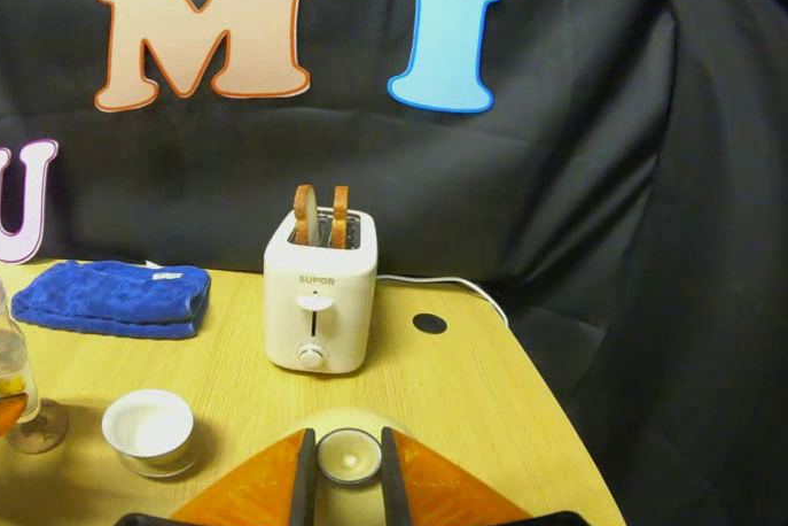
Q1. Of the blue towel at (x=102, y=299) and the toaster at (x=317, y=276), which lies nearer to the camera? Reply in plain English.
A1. Between the blue towel at (x=102, y=299) and the toaster at (x=317, y=276), the lens is nearest to the toaster.

